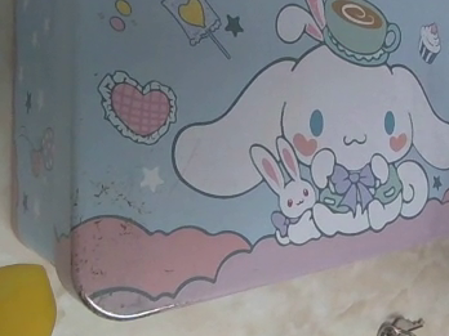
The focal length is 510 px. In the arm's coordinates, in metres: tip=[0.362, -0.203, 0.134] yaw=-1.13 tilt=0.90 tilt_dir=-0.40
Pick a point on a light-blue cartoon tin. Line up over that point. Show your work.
Light-blue cartoon tin: at (284, 53)
Going straight down, the gripper lands at: (182, 258)
Offset right in the picture ≈ 0.030 m
Offset up in the picture ≈ 0.055 m
Picture right, in the arm's axes = (cos(yaw), sin(yaw)) = (cos(-1.13), sin(-1.13)) = (0.427, -0.904)
Picture up, in the arm's axes = (-sin(yaw), cos(yaw)) = (0.904, 0.427)
Move = offset right × picture right + offset up × picture up = 0.030 × (0.427, -0.904) + 0.055 × (0.904, 0.427) = (0.063, -0.004) m
Target = tip + move = (0.362, -0.203) + (0.063, -0.004) = (0.425, -0.207) m
Length of the move = √(0.063² + (-0.004)²) = 0.063 m
Lined up before moving (within 0.02 m)? 0.063 ≥ 0.02, so no
